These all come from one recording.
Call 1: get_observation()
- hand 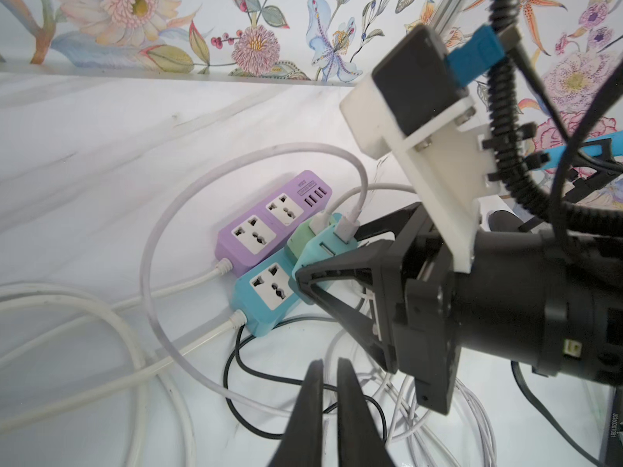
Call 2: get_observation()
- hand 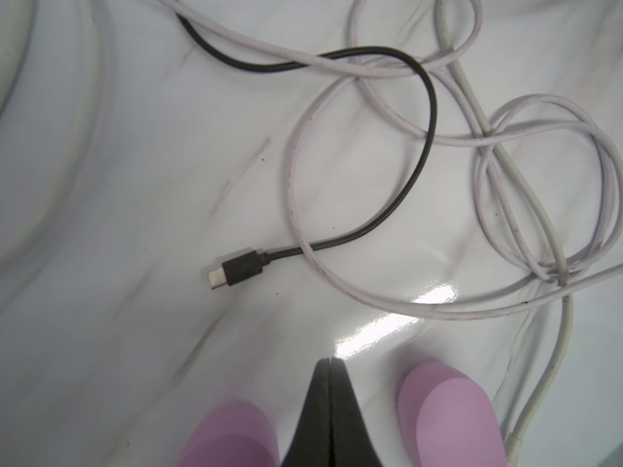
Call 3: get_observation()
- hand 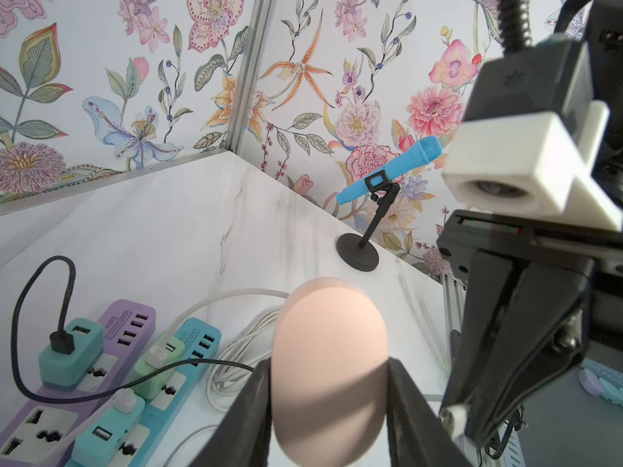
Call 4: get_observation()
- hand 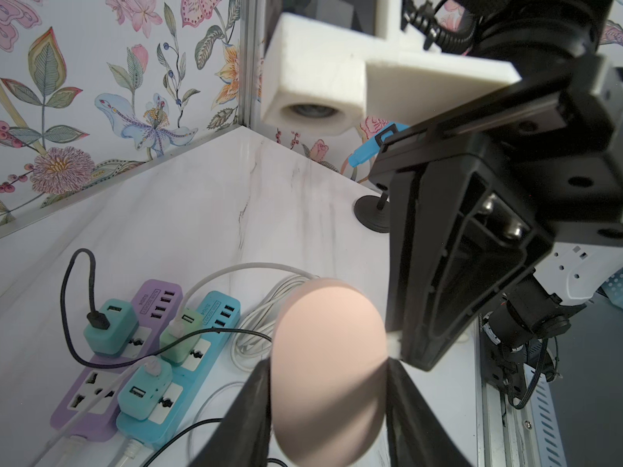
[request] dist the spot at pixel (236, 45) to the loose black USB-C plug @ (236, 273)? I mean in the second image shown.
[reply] 10.2 cm
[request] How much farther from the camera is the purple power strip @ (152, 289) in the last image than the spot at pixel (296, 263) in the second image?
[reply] 23.5 cm
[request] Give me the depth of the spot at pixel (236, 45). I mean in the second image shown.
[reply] 12.8 cm
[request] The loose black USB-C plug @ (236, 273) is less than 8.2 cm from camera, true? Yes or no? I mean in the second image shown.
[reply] No
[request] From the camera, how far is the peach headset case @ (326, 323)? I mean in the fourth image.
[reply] 8.0 cm
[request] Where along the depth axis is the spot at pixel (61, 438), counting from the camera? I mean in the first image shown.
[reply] 18.3 cm
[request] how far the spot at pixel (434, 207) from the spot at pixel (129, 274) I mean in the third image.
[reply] 66.7 cm
